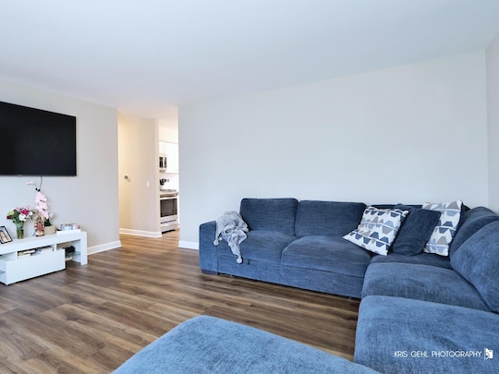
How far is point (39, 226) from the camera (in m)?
3.854
